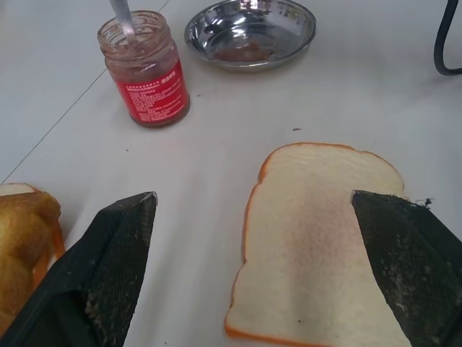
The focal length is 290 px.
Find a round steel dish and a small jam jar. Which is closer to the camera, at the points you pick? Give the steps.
Round steel dish: at (241, 35), depth ≈ 33.0 cm
Small jam jar: at (143, 66), depth ≈ 20.4 cm
Compare the depths: 20.4 < 33.0
Closer: small jam jar
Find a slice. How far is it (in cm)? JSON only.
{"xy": [307, 290], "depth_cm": 15.3}
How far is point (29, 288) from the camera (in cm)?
15.1
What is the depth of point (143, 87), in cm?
21.5
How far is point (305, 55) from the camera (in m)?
0.297
